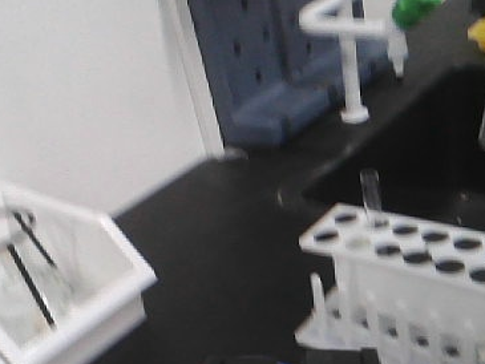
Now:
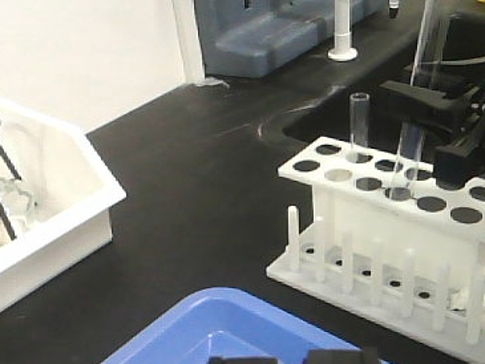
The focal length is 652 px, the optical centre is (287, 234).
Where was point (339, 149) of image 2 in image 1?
[355, 218]
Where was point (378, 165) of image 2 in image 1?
[395, 231]
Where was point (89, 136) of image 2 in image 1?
[118, 220]
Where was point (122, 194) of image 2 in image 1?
[152, 275]
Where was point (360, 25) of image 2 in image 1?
[369, 84]
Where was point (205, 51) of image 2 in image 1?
[222, 125]
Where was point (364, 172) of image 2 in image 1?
[382, 239]
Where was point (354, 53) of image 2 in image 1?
[365, 112]
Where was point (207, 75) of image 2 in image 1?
[226, 147]
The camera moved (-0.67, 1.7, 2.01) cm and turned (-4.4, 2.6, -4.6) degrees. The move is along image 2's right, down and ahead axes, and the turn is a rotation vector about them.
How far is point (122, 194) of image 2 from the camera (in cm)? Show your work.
In image 1: (152, 275)
Lens distortion: small
Corrected for the turn = (152, 275) rotated by (4.4, -2.6, 4.6) degrees = (120, 213)
Parallax in y = 213 - 194 = 19 px
Pixels from centre = 213 - 234 = -21 px
Depth = (focal length * move down - pixels from centre * move ahead) / parallax = (652 * 1.7 - (-21) * 2.01) / 19 = (1108.4 - (-42.21)) / 19 = 1150.61 / 19 = 60.6 cm
